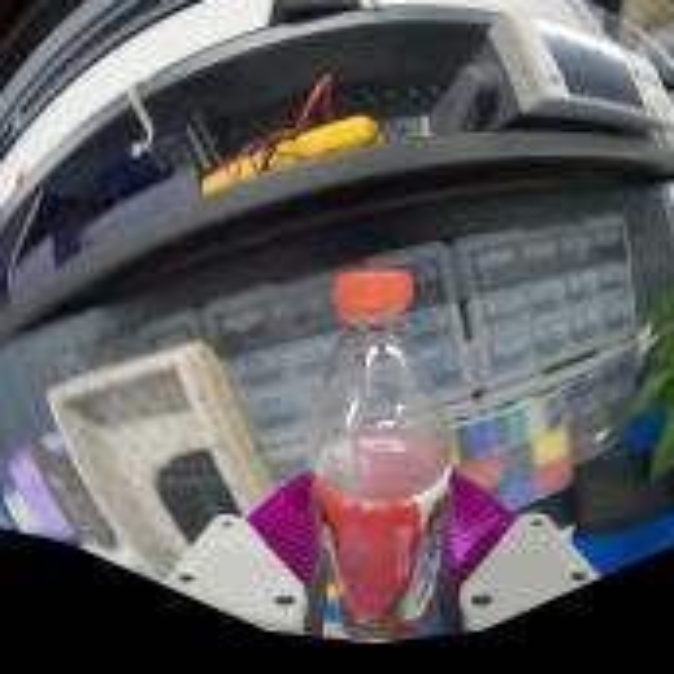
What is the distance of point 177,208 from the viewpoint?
0.661 ft

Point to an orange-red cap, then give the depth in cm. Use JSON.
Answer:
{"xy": [375, 294], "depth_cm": 10.2}

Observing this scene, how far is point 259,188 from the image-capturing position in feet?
0.649

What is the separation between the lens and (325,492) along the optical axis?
10.9 cm

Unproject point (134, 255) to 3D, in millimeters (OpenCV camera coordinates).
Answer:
(-153, -59, 215)

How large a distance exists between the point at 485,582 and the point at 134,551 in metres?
0.504

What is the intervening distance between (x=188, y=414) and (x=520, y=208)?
22.52 inches

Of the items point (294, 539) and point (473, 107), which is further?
point (473, 107)

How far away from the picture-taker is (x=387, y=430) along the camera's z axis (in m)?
0.099

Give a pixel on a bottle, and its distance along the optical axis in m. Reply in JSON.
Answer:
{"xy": [383, 453], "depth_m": 0.098}

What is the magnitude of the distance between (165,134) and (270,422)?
0.382 meters

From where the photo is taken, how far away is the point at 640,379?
40.7 cm

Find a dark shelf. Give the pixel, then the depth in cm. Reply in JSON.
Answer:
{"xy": [368, 181], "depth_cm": 20.8}

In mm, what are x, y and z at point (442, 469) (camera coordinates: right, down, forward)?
(34, 44, 103)

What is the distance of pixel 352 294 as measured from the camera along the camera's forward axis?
104 millimetres

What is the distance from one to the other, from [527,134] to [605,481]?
385 millimetres

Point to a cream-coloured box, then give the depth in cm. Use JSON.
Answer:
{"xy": [165, 426], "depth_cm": 37.5}

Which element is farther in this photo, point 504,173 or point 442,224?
point 442,224

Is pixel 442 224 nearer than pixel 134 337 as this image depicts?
No

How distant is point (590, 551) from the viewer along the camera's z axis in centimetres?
25.9

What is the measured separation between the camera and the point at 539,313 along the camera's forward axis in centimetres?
35.4
